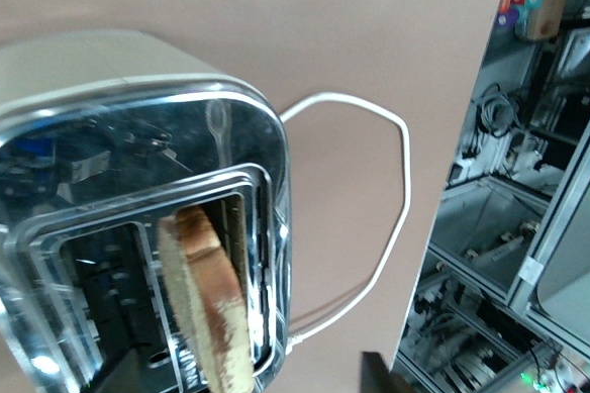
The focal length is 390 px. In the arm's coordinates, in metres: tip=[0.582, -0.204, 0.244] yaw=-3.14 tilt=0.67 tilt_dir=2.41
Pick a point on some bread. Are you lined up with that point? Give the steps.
Bread: at (200, 278)
Where the gripper would land if lowered straight down: (226, 322)
Offset right in the image ≈ -0.005 m
Offset up in the image ≈ 0.019 m
Image right, in the arm's axes = (cos(yaw), sin(yaw)) = (cos(-3.14), sin(-3.14)) = (-1.000, -0.002)
Image up, in the arm's axes = (-sin(yaw), cos(yaw)) = (0.002, -1.000)
Move = offset right * image right + offset up * image up = -0.005 * (-1.000, -0.002) + 0.019 * (0.002, -1.000) = (0.005, -0.019) m
Target = tip + move = (0.582, -0.204) + (0.005, -0.019) = (0.587, -0.223) m
Length of the move = sqrt(0.005^2 + (-0.019)^2) = 0.01965 m
Lined up (within 0.02 m)? 0.01965 < 0.02, so yes
